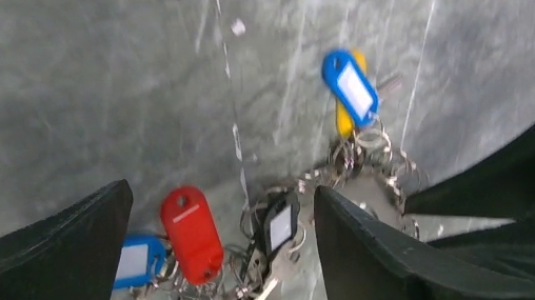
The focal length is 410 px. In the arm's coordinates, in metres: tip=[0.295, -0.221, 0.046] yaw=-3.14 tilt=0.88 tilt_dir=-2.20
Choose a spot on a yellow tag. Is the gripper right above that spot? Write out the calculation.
Yellow tag: pixel (344, 121)
Going straight down, the gripper lands at: (176, 169)
Error right in the image ~ 0.102 m
Error up in the image ~ 0.013 m
Image right, in the arm's axes = (cos(yaw), sin(yaw)) = (cos(-3.14), sin(-3.14)) = (-1.000, -0.002)
Image up, in the arm's axes = (-sin(yaw), cos(yaw)) = (0.002, -1.000)
Move = error right * image right + error up * image up = 0.102 * (-1.000, -0.002) + 0.013 * (0.002, -1.000) = (-0.102, -0.013) m
New position = tip + move = (0.295, -0.221) + (-0.102, -0.013) = (0.193, -0.234) m
Length of the move = sqrt((-0.102)**2 + (-0.013)**2) = 0.103 m
Lined up (within 0.02 m)? 0.103 >= 0.02, so no
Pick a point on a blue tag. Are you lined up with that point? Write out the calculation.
Blue tag: pixel (344, 76)
Going straight down, the gripper lands at: (176, 169)
Error right in the image ~ 0.092 m
Error up in the image ~ 0.038 m
Image right, in the arm's axes = (cos(yaw), sin(yaw)) = (cos(-3.14), sin(-3.14)) = (-1.000, -0.002)
Image up, in the arm's axes = (-sin(yaw), cos(yaw)) = (0.002, -1.000)
Move = error right * image right + error up * image up = 0.092 * (-1.000, -0.002) + 0.038 * (0.002, -1.000) = (-0.092, -0.038) m
New position = tip + move = (0.295, -0.221) + (-0.092, -0.038) = (0.203, -0.259) m
Length of the move = sqrt((-0.092)**2 + (-0.038)**2) = 0.100 m
Lined up (within 0.02 m)? 0.100 >= 0.02, so no
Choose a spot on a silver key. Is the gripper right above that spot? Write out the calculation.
Silver key: pixel (140, 293)
Going straight down, the gripper lands at: (176, 169)
Error right in the image ~ -0.017 m
Error up in the image ~ -0.055 m
Image right, in the arm's axes = (cos(yaw), sin(yaw)) = (cos(-3.14), sin(-3.14)) = (-1.000, -0.002)
Image up, in the arm's axes = (-sin(yaw), cos(yaw)) = (0.002, -1.000)
Move = error right * image right + error up * image up = -0.017 * (-1.000, -0.002) + (-0.055) * (0.002, -1.000) = (0.017, 0.055) m
New position = tip + move = (0.295, -0.221) + (0.017, 0.055) = (0.312, -0.166) m
Length of the move = sqrt(0.017**2 + 0.055**2) = 0.058 m
Lined up (within 0.02 m)? 0.058 >= 0.02, so no
